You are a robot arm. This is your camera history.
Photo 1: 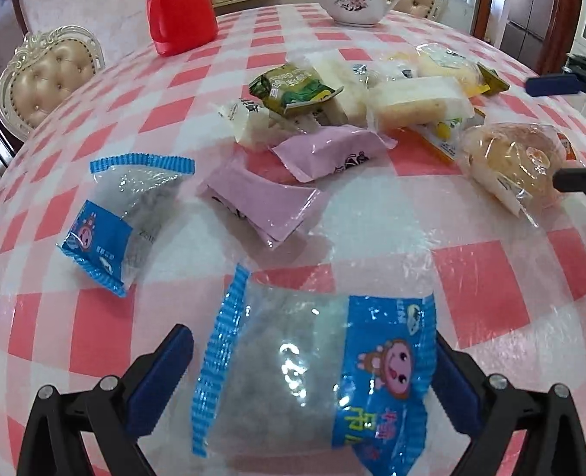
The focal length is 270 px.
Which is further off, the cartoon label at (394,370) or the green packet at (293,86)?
green packet
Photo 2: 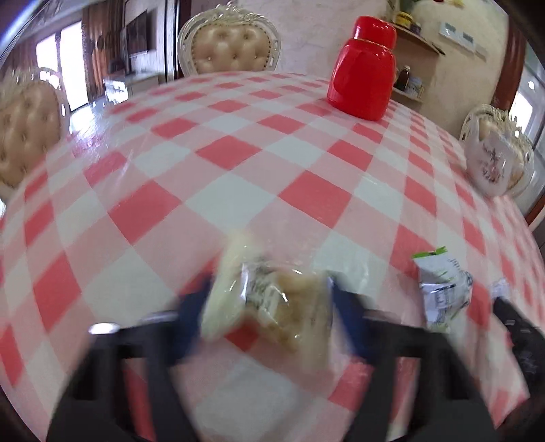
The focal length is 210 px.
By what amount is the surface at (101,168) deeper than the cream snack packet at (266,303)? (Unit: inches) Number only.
3.7
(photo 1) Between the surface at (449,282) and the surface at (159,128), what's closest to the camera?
surface at (449,282)
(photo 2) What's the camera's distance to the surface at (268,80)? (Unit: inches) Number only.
19.0
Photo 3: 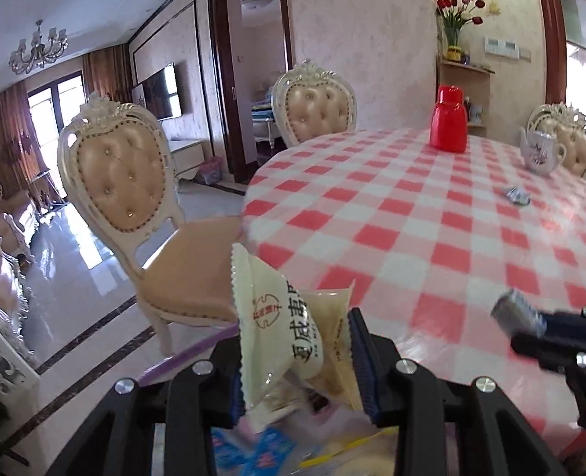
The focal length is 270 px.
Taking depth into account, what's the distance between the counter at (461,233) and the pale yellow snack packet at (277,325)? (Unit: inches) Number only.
15.0
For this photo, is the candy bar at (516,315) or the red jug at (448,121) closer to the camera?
candy bar
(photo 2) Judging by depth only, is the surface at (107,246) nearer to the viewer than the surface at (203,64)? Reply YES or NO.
YES.
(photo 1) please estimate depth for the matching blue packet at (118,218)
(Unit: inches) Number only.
4.8
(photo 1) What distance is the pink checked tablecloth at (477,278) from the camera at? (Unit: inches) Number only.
4.7
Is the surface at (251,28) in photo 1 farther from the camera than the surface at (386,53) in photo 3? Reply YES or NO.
NO.
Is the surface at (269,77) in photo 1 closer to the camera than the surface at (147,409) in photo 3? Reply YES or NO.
NO.
